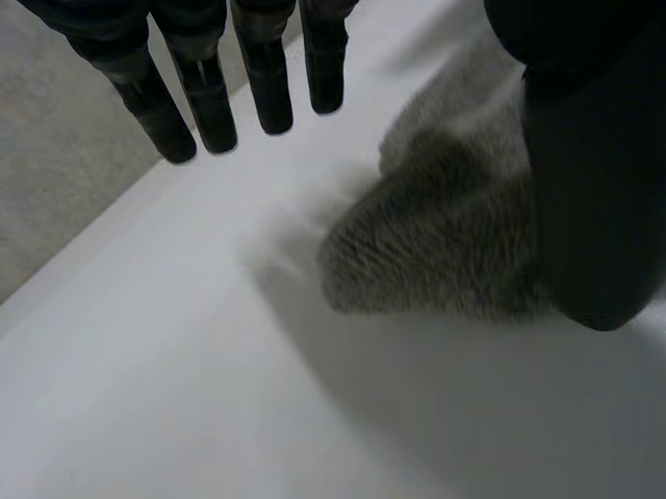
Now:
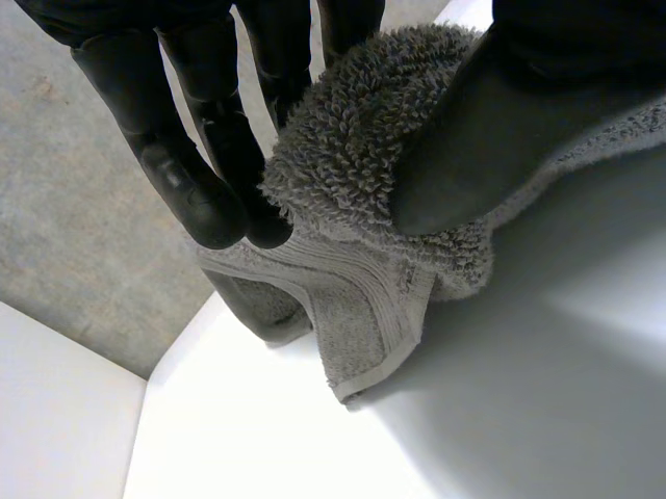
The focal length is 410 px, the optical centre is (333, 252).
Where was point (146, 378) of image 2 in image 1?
out of view
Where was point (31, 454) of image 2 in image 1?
out of view
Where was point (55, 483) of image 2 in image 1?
out of view
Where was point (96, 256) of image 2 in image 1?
out of view
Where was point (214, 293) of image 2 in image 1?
[92, 225]
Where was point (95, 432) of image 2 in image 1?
out of view
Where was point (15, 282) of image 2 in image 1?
out of view
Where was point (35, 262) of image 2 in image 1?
out of view
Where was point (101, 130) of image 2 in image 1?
out of view
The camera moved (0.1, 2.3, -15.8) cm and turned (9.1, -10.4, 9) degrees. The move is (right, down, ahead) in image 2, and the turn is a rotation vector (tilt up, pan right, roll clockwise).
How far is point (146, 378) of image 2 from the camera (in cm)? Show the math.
Match in image 1: out of view, so can't triangulate
Depth by eye ≈ 76.2 cm
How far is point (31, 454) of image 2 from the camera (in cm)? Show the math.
Match in image 1: out of view, so can't triangulate
Depth by eye ≈ 45.5 cm
